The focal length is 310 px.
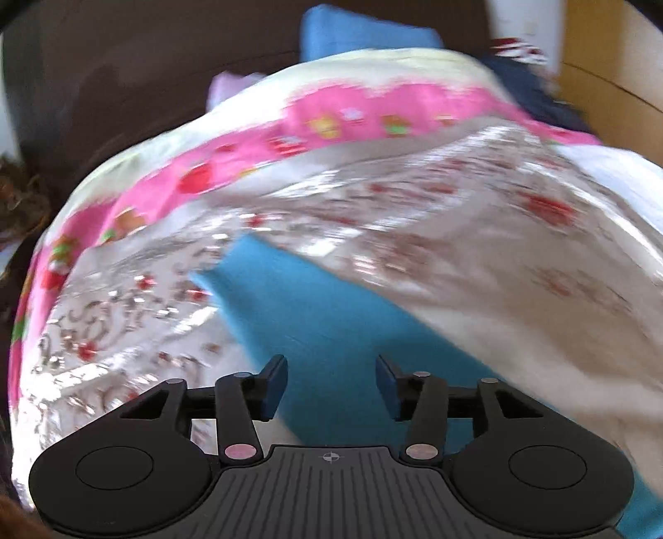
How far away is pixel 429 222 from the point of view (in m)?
0.36

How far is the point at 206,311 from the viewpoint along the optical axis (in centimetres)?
28.2

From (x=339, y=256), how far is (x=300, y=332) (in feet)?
0.33

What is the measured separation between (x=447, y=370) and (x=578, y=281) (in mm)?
238

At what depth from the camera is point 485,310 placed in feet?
0.79

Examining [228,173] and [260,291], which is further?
[228,173]

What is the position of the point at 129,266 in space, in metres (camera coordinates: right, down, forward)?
(-0.251, -0.022, 0.320)

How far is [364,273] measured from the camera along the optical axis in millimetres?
292

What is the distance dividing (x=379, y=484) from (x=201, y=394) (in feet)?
0.20

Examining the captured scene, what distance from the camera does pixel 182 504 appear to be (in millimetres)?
38

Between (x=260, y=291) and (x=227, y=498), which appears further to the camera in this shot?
(x=260, y=291)

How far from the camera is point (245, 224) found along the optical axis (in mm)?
346

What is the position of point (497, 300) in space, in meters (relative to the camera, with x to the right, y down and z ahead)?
(0.147, 0.014, 0.250)

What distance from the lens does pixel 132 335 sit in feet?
0.87

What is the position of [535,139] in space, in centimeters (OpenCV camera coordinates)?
(43.5, -31.3, 50.6)

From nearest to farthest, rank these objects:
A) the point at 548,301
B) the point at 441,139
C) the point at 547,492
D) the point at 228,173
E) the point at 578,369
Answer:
the point at 547,492 < the point at 578,369 < the point at 548,301 < the point at 228,173 < the point at 441,139

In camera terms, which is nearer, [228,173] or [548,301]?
[548,301]

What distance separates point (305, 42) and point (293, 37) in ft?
0.13

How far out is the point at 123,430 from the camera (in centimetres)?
5.4

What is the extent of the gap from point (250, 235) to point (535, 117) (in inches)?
33.63

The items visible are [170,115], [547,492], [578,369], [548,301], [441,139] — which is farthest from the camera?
[170,115]

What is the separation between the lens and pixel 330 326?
241mm

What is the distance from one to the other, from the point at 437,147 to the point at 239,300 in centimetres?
44.5
